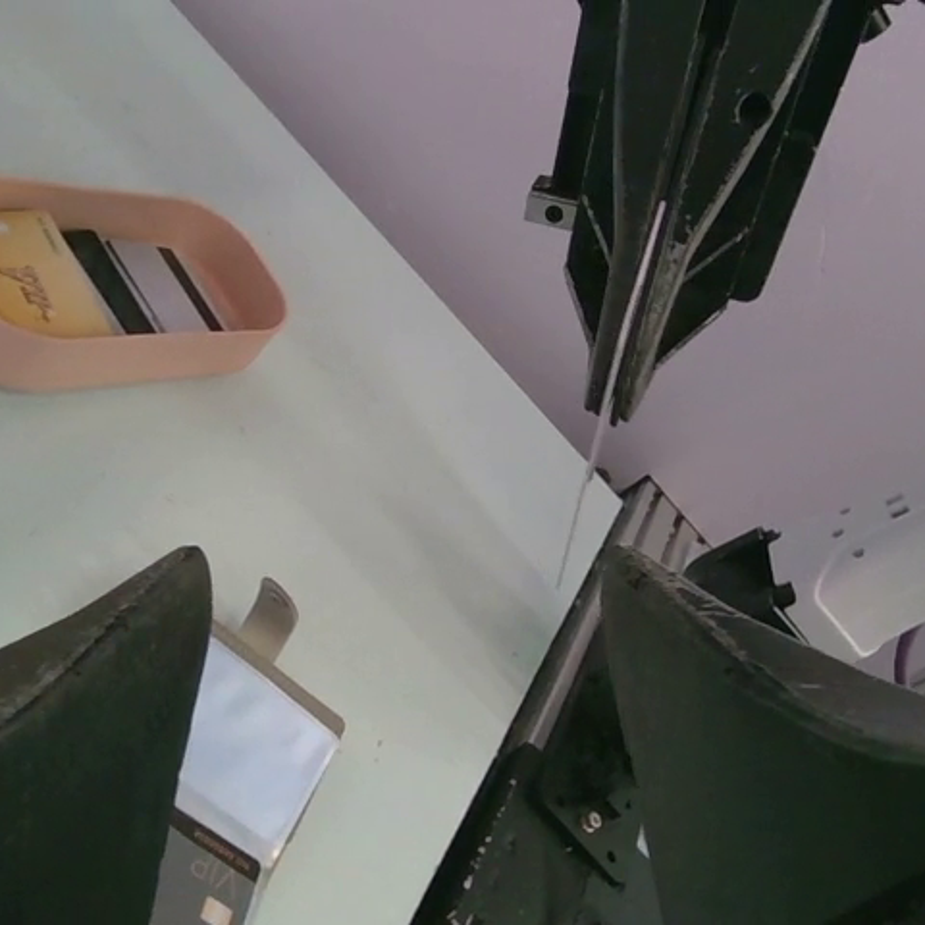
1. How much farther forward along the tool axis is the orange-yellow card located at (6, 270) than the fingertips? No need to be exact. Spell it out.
two hundred twenty-eight millimetres
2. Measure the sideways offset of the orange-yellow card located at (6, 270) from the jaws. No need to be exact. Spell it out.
one hundred eighty-four millimetres to the left
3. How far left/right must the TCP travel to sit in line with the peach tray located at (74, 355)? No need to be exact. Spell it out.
one hundred forty-seven millimetres to the left
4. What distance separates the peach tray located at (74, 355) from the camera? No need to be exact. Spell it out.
three hundred sixty-five millimetres
